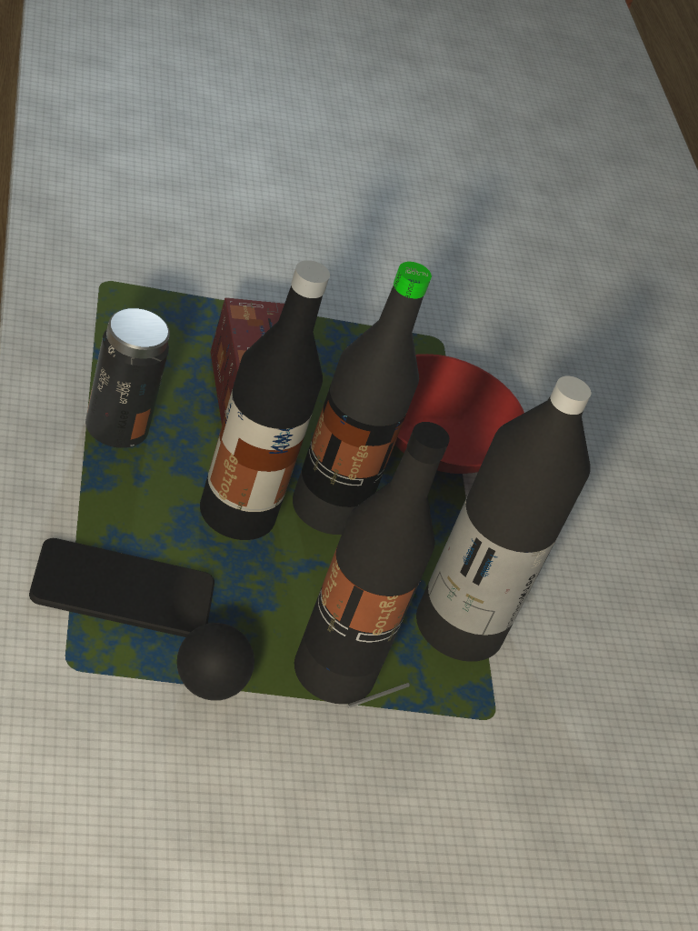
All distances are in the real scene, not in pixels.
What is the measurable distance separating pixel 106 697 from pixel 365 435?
1.106 ft

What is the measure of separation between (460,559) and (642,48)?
132.9cm

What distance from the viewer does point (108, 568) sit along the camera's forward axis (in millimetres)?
1482

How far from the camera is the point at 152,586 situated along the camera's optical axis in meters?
1.480

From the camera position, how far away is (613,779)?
1.473 meters

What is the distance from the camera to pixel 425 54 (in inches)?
91.50

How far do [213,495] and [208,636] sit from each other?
198 mm

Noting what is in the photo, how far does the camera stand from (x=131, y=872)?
1.279 metres

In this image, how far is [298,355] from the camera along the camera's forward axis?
4.670ft

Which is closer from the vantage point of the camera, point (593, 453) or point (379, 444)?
point (379, 444)

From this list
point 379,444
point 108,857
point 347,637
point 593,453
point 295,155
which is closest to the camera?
point 108,857

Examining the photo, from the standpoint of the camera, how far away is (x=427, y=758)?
143.5 cm

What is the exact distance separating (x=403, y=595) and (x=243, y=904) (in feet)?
0.921

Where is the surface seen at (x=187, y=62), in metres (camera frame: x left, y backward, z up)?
(0.212, -2.143, 0.530)

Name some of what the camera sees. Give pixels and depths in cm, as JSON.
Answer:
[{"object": "jar", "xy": [127, 377], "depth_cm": 153.4}]

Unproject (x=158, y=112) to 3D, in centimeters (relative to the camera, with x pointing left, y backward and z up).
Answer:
(23.9, -204.2, 44.2)

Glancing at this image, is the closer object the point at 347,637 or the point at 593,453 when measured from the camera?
the point at 347,637

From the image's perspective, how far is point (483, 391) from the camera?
5.791 ft
